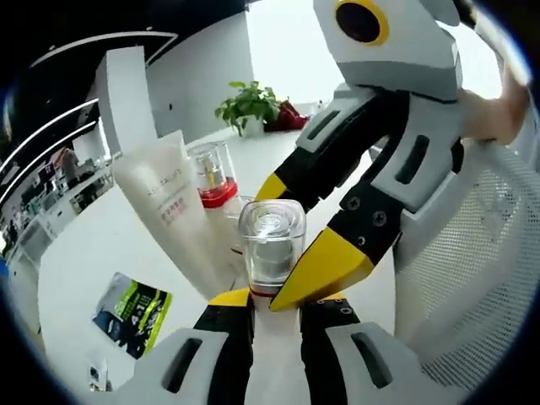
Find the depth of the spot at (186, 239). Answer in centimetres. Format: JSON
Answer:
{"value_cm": 12}
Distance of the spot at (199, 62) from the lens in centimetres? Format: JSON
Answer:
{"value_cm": 201}
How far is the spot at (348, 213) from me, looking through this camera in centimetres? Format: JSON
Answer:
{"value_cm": 6}
